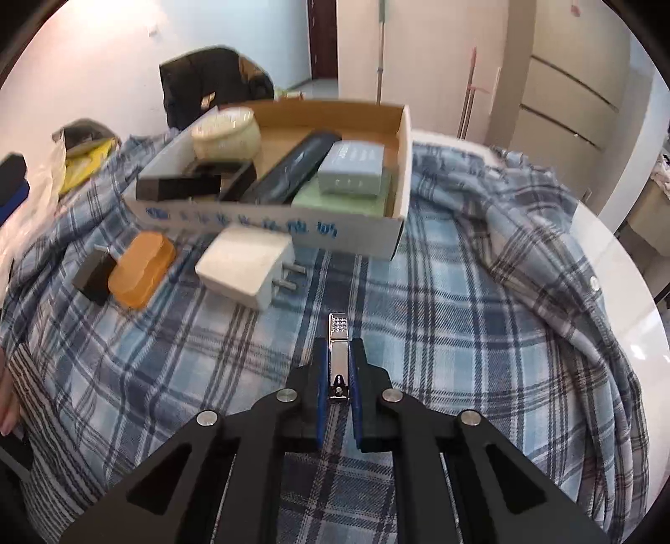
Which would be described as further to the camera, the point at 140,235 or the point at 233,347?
the point at 140,235

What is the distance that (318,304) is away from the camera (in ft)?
0.49

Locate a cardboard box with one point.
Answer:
(399, 175)

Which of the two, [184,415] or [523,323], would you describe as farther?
[523,323]

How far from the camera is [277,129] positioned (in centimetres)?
27.1

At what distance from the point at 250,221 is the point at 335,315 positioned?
8.3 centimetres

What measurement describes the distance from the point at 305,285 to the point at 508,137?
124.9 centimetres

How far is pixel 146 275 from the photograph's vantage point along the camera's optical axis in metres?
0.15

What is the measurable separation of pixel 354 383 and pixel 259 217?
0.12 m

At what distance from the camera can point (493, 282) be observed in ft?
0.51

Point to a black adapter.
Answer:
(94, 273)

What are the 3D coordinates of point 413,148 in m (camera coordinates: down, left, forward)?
(-0.148, -0.090, 0.254)

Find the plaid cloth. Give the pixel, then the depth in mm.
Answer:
[460, 334], 135 mm

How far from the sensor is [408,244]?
0.17 metres

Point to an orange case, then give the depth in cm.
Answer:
[142,263], 15.0 cm

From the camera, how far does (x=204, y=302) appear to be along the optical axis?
152 millimetres

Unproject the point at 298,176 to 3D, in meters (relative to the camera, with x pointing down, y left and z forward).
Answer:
(-0.086, 0.029, 0.200)

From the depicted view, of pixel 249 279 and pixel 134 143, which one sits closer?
pixel 249 279

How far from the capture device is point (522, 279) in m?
0.14

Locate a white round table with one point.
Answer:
(619, 268)

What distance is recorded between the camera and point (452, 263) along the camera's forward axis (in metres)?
0.17

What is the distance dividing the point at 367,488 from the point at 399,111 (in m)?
0.32

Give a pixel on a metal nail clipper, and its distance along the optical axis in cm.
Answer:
(337, 360), 11.2 cm
